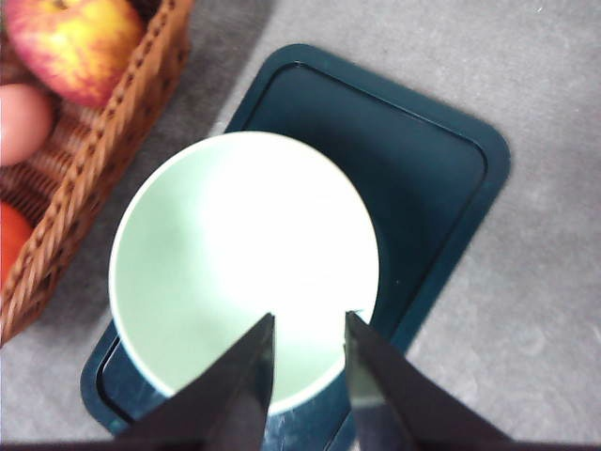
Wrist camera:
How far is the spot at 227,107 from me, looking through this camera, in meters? about 0.278 m
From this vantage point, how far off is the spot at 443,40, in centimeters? about 25.3 cm
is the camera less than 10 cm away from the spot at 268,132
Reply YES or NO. NO
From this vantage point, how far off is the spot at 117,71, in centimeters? about 23.8 cm
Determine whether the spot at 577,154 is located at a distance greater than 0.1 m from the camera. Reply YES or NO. YES
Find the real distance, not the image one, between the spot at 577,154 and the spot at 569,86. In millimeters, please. about 38 mm
